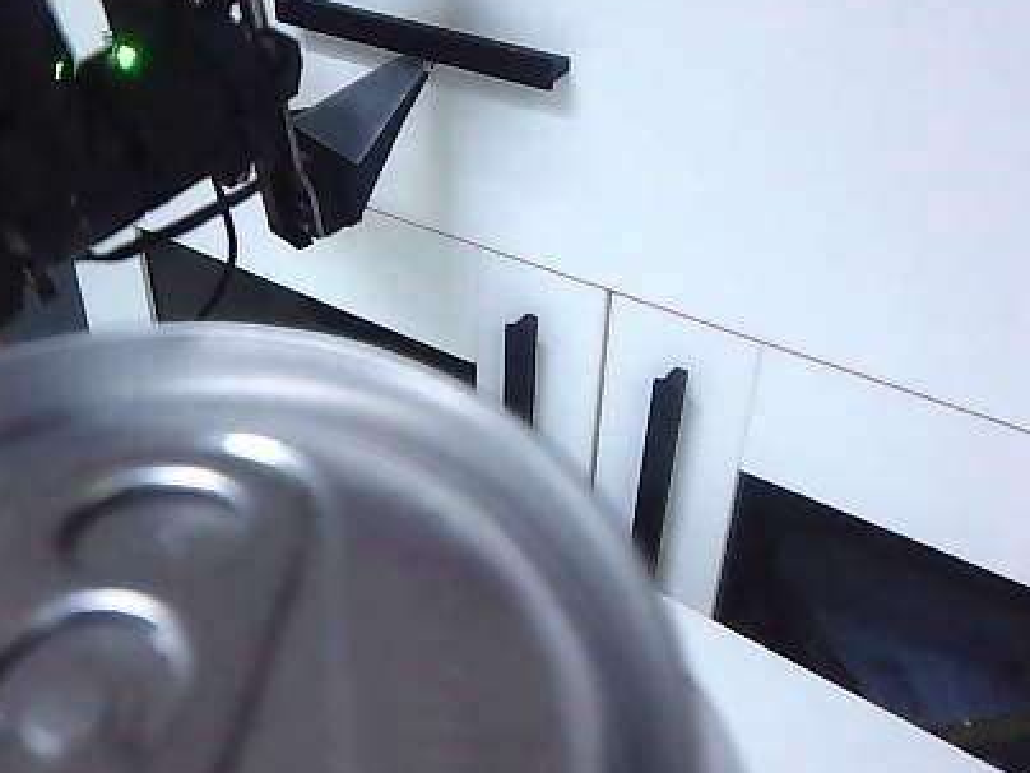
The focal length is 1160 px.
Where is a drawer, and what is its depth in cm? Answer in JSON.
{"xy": [676, 389], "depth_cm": 51.7}
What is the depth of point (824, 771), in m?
0.452
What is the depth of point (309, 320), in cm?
67.4
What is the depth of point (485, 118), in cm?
51.8
